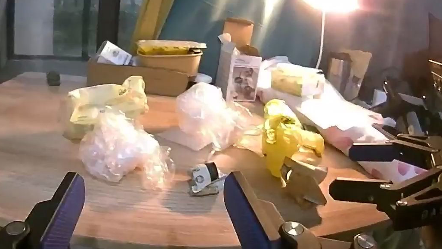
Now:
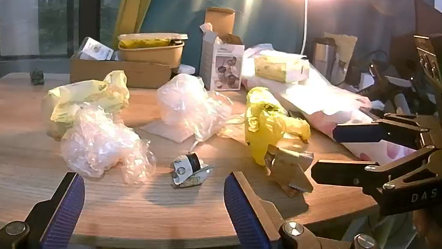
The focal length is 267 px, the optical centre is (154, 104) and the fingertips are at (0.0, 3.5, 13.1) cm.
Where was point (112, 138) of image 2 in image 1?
[133, 143]
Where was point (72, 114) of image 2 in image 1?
[92, 117]
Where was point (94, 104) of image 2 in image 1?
[115, 108]
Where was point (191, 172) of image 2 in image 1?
[209, 181]
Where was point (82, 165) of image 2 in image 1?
[101, 169]
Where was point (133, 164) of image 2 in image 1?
[152, 170]
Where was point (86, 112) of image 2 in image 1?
[107, 116]
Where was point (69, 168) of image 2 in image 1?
[86, 171]
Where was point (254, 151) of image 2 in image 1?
[270, 163]
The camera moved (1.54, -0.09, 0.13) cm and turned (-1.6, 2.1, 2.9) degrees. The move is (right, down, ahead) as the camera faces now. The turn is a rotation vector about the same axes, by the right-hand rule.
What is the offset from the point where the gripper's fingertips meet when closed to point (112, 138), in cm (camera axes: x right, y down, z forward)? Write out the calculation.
In image 1: (133, 143)
Lens distortion: small
Corrected for the turn = (133, 143) rotated by (1.6, -2.1, -2.9) degrees = (125, 137)
Parallax in x = 125 − 112 = 13 px
Pixels from centre = 125 − 154 = -29 px
Depth = (focal length × move right − pixels from centre × move ahead) / parallax = (267 × 1.54 − (-29) × 0.13) / 13 = (411.18 − (-3.77)) / 13 = 414.95 / 13 = 31.9 cm
Right of the camera = (x − centre x) × depth / focal length = (112 − 154) × 31.9 / 267 = -5.0 cm
Down from the camera = (y − centre y) × depth / focal length = (138 − 104) × 31.9 / 267 = 4.1 cm
Offset = (right, down, depth) − fingertips = (-5.0, 4.1, 31.9) − (0.0, 3.5, 13.1) = (-5.0, 0.6, 18.8) cm
Between the fingers? no
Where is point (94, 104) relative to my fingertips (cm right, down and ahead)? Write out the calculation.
In image 1: (115, 108)
Lens distortion: too large to triangulate
Depth by eye ≈ 38.0 cm
Right of the camera ≈ -8.7 cm
Down from the camera ≈ 0.0 cm
Offset = (right, down, depth) − fingertips = (-8.7, 0.0, 38.0) − (0.0, 3.5, 13.1) = (-8.7, -3.5, 24.9) cm
Between the fingers? no
